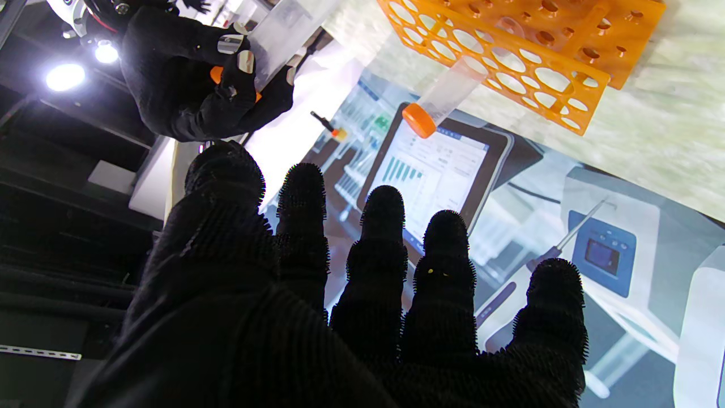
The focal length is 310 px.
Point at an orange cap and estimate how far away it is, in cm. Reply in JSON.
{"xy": [416, 117], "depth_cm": 27.3}
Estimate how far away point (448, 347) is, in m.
0.102
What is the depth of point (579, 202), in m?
0.575
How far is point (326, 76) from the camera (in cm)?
126.6
